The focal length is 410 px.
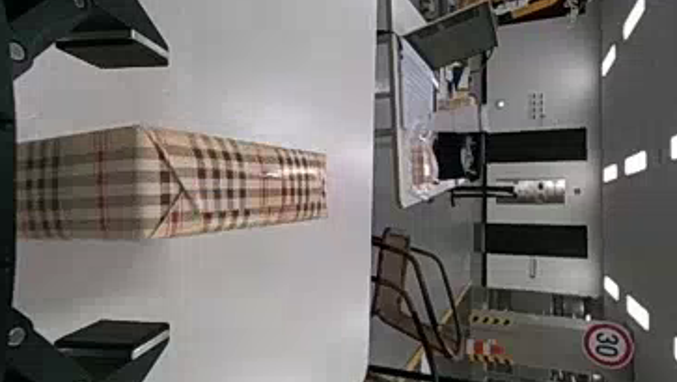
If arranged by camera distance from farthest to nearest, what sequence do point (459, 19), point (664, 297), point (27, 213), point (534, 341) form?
point (534, 341) → point (664, 297) → point (459, 19) → point (27, 213)

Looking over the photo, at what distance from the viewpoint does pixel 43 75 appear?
17.7 centimetres

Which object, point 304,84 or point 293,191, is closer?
point 293,191

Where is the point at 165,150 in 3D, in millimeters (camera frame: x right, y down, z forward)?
(-45, -11, 107)

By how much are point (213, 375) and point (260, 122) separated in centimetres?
19.0

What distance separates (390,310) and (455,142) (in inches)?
31.31

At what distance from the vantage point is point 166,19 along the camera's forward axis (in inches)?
9.34

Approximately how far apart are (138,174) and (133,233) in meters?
0.015

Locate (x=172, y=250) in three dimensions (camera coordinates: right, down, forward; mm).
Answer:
(-99, 36, 247)

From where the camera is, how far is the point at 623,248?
694.9cm

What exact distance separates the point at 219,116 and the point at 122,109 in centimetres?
7.8

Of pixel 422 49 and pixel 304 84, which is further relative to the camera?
pixel 422 49

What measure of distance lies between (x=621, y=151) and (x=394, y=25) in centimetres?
795.1

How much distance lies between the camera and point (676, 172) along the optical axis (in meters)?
4.624

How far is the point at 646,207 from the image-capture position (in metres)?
5.761

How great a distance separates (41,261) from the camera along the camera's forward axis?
0.592ft

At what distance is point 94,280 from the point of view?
7.95 inches

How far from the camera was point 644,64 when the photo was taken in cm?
587.6

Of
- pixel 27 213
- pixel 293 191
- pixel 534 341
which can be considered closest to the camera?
pixel 27 213

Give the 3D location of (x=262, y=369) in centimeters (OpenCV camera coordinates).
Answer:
(-6.1, 14.4, 32.8)

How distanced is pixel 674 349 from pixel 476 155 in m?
5.152

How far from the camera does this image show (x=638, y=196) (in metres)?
6.106

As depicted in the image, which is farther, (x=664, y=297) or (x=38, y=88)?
(x=664, y=297)
